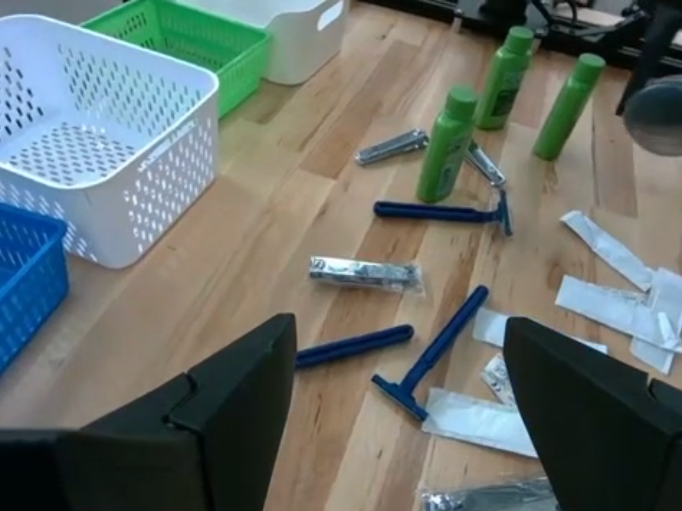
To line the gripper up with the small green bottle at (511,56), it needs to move 5 in to the right.
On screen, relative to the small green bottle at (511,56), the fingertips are lower.
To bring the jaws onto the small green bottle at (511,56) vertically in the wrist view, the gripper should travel 3 in up.
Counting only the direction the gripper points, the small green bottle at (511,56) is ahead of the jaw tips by 15 in.
